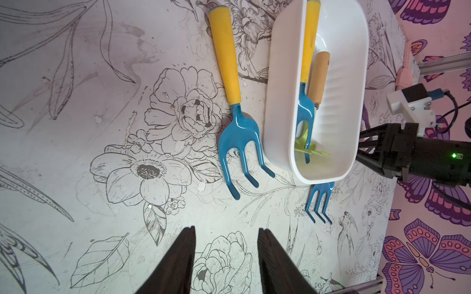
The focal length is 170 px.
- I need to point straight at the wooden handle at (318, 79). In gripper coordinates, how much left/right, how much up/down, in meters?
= 0.153 to the right / 0.055 up
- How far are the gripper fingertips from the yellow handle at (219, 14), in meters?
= 0.206
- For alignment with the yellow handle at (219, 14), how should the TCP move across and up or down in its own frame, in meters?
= 0.008 to the left / 0.126 up
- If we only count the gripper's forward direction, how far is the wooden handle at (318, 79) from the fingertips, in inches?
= 9.2
